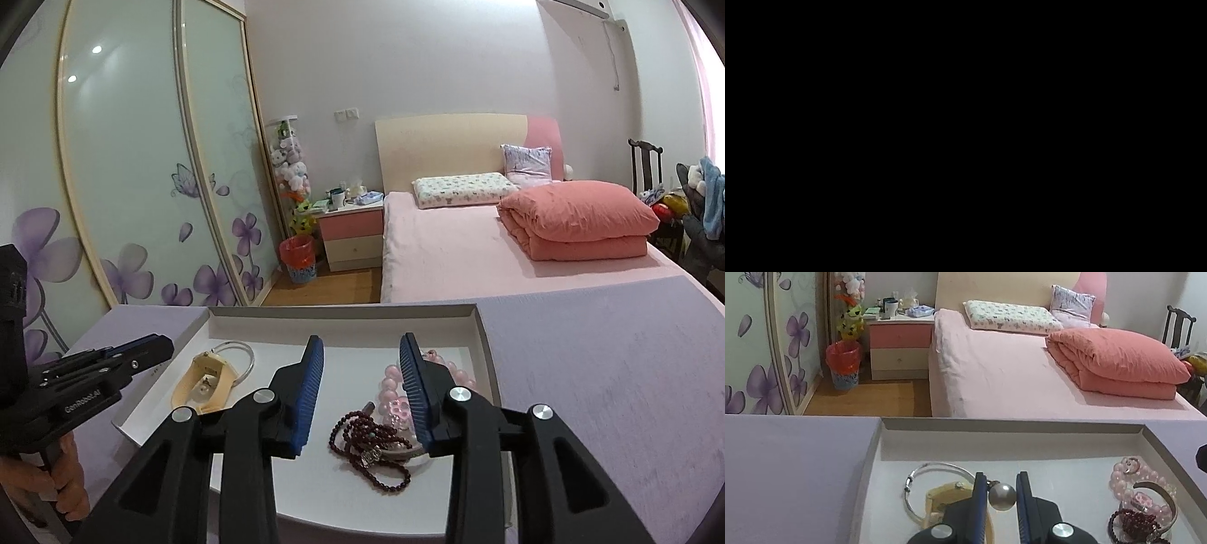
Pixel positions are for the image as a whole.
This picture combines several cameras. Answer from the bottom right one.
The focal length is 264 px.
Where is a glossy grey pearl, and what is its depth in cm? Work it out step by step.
Position in the image: (1003, 497)
Opposite edges: (1000, 511), (1003, 483)
Span in the image = √((1003 − 1000)² + (511 − 483)²) = 28 px
True span ≈ 1.3 cm
Depth = focal length × true span / span in the image = 264 × 1.3 / 28 = 12.3 cm
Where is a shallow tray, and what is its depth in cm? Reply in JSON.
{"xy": [1191, 529], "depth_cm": 21.3}
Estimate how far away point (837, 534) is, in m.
0.163
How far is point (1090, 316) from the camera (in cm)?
213.8
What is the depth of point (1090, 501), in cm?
24.0
